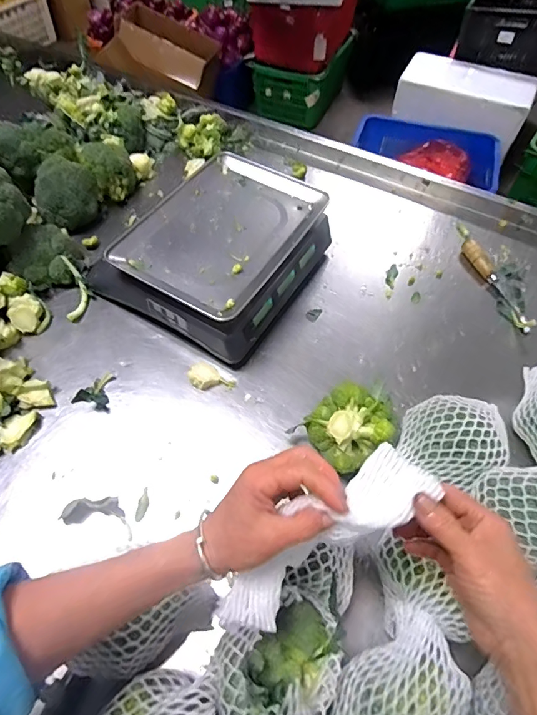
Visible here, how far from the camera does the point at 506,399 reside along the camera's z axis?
2.139ft

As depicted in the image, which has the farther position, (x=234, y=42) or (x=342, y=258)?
(x=234, y=42)

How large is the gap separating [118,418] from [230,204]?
1.322 feet

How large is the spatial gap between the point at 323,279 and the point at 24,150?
60.4 cm

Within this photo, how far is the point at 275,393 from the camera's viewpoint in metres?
0.664

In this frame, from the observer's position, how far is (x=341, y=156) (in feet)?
3.166

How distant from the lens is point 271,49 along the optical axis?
6.822 feet

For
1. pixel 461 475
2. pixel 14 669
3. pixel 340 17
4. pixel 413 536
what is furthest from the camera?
pixel 340 17

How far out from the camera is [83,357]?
0.705m

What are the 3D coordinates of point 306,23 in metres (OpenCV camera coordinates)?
(0.167, -1.482, 1.896)

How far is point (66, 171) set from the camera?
2.618ft

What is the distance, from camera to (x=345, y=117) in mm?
2295

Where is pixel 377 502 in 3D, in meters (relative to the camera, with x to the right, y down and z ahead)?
(0.092, 0.123, 0.363)

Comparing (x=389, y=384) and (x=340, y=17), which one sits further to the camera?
(x=340, y=17)

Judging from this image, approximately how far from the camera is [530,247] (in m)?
0.820

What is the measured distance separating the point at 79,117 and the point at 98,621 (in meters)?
0.930

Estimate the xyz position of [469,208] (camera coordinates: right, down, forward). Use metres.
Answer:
(0.410, -0.304, 0.873)

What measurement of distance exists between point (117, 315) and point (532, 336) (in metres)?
0.707

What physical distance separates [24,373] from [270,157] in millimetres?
704

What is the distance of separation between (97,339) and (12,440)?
0.203m

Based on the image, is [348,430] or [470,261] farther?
[470,261]

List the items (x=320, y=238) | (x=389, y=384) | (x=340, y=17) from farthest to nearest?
(x=340, y=17)
(x=320, y=238)
(x=389, y=384)

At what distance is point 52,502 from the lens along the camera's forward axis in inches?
22.64
